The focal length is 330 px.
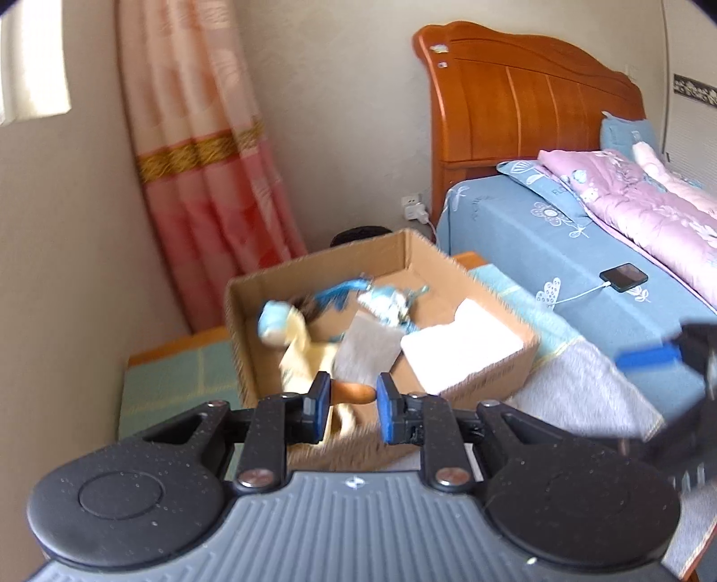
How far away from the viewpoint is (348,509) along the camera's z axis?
0.052 m

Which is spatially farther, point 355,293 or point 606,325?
point 606,325

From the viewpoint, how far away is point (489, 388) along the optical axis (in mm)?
257

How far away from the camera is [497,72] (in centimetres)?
96.5

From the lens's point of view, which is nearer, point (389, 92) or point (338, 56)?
point (338, 56)

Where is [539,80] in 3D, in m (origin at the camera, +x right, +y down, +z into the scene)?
(0.780, -0.930, 1.020)

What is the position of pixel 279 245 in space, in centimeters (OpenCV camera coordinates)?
(-19.2, -14.3, 83.5)

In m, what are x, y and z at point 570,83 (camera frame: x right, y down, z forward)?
(1.004, -1.017, 1.063)

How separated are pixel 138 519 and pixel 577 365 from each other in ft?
1.300

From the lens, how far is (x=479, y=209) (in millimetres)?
966

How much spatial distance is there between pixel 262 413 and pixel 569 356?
1.179 feet

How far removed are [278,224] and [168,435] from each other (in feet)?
2.618

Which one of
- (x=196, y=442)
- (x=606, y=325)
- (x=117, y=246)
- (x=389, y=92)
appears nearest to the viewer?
(x=196, y=442)

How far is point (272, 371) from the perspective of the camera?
0.338 meters

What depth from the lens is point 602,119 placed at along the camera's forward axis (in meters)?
1.152

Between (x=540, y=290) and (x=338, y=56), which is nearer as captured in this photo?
(x=540, y=290)

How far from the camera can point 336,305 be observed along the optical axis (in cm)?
41.7

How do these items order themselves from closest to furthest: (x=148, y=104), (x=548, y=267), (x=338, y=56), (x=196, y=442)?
1. (x=196, y=442)
2. (x=148, y=104)
3. (x=548, y=267)
4. (x=338, y=56)

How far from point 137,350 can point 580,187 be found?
1.181 meters

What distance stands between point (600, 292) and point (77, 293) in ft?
3.048

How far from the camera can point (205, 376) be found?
0.357 meters

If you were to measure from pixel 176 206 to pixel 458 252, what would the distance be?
90.9 cm

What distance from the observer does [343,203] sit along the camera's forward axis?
121.7cm
